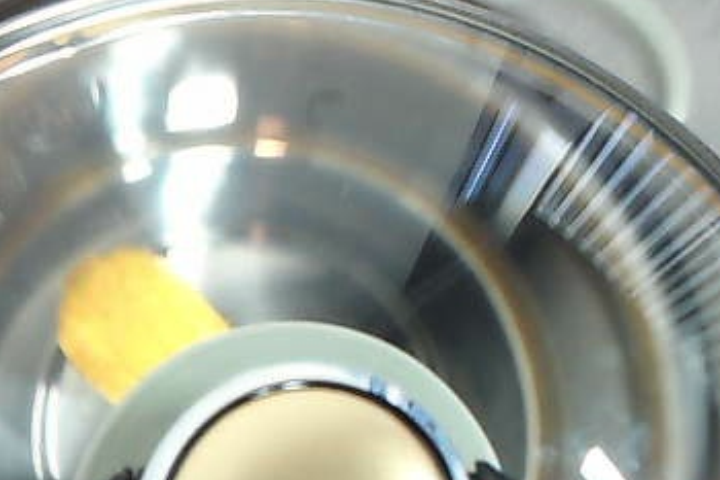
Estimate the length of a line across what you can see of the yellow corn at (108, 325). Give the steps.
Physical size ≈ 4.1 cm
Edges: (64, 354), (181, 278)
Size in pixels = √((181 - 64)² + (354 - 278)²) = 140 px
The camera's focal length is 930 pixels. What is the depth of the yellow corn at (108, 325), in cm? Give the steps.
Depth = focal length · physical size / size in pixels = 930 · 4.1 / 140 = 27.2 cm
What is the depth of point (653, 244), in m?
0.227
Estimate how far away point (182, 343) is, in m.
0.274
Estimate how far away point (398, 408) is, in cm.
11.8
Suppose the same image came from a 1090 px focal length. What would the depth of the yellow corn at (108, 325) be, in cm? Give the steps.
Depth = focal length · physical size / size in pixels = 1090 · 4.1 / 140 = 31.9 cm
